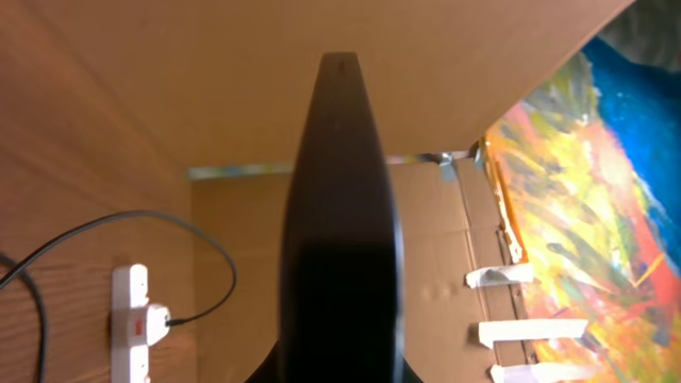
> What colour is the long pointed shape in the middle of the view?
The long pointed shape in the middle is black.
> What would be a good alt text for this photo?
A dark, tapered shape stands in front of brown cardboard, with a plugged-in power strip on the left and a brightly painted surface on the right.
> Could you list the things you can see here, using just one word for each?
Cable, plug, tape, cardboard, painting
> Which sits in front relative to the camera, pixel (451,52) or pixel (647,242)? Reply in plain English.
Weighing pixel (451,52) against pixel (647,242) for camera distance, the nearer is pixel (451,52).
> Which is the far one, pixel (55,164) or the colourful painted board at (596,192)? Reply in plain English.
In this photo, of pixel (55,164) and the colourful painted board at (596,192), the more distant one is the colourful painted board at (596,192).
